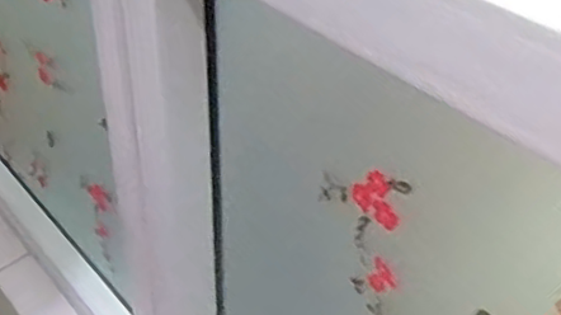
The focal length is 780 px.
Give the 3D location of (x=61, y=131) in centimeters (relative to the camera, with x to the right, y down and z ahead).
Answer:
(-27.7, -3.4, 96.6)

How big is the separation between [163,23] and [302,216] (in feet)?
0.659

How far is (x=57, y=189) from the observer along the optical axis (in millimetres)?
1037

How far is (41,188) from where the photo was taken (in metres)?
1.058

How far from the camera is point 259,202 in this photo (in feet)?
2.097

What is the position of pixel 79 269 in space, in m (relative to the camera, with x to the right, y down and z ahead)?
(-0.292, 0.163, 1.107)

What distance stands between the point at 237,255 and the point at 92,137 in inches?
14.82

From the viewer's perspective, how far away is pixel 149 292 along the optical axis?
776 mm

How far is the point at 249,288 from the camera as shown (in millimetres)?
675

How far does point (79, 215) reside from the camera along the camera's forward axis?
102.1cm

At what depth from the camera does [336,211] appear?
64.5 cm

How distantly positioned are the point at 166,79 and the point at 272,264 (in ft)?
0.615

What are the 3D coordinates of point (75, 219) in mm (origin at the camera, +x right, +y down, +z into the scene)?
(-275, 82, 1024)

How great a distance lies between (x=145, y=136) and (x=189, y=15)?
0.477 feet

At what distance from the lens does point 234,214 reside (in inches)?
25.33

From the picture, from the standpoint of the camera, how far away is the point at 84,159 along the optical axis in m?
0.983

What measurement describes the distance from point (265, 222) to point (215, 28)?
0.181m
